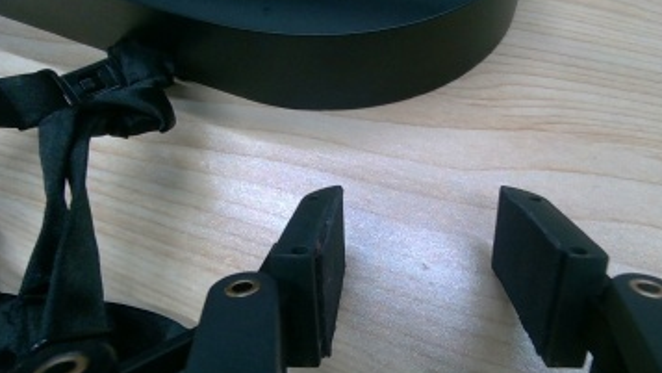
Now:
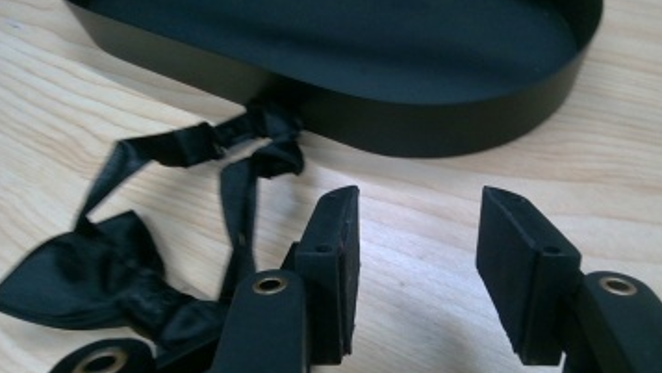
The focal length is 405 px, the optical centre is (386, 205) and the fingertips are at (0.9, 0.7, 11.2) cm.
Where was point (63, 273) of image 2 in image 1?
out of view
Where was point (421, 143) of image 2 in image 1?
[334, 92]
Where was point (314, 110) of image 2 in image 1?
[194, 52]
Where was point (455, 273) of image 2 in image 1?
[370, 246]
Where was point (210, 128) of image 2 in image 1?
[58, 79]
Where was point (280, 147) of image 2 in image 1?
[139, 97]
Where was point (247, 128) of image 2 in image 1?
[113, 80]
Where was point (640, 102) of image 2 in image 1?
[584, 40]
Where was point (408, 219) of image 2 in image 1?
[313, 183]
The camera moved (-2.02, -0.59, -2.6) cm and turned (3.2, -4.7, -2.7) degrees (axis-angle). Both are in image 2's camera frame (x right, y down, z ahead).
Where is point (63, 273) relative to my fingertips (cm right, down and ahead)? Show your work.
Match in image 1: out of view, so can't triangulate
Depth by eye ~ 12.2 cm
Right of the camera ~ -9.9 cm
Down from the camera ~ 2.1 cm
Offset = (right, down, depth) - fingertips = (-9.9, 2.1, 12.2) - (0.9, 0.7, 11.2) = (-10.8, 1.4, 1.0) cm
If I closed now, would that point be between the fingertips? no
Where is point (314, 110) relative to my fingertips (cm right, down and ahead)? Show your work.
Match in image 1: (194, 52)
Lens distortion: small
With the camera's turn undone = (194, 52) rotated by (-3.2, 4.7, 2.7) degrees = (243, 74)
Disparity in x = 243 - 314 = -71 px
Pixels from centre = 243 - 386 = -143 px
Depth = (focal length * move right - pixels from centre * move ahead) / disparity = (405 * (-2.02) - (-143) * (-2.6)) / (-71) = (-818.1 - 371.8) / (-71) = -1189.9 / (-71) = 16.8 cm
Right of the camera = (x - centre x) * depth / focal length = (314 - 386) * 16.8 / 405 = -3.0 cm
Down from the camera = (y - centre y) * depth / focal length = (110 - 205) * 16.8 / 405 = -3.9 cm
Offset = (right, down, depth) - fingertips = (-3.0, -3.9, 16.8) - (0.9, 0.7, 11.2) = (-3.9, -4.6, 5.6) cm
If I closed now, would that point be between the fingertips? no
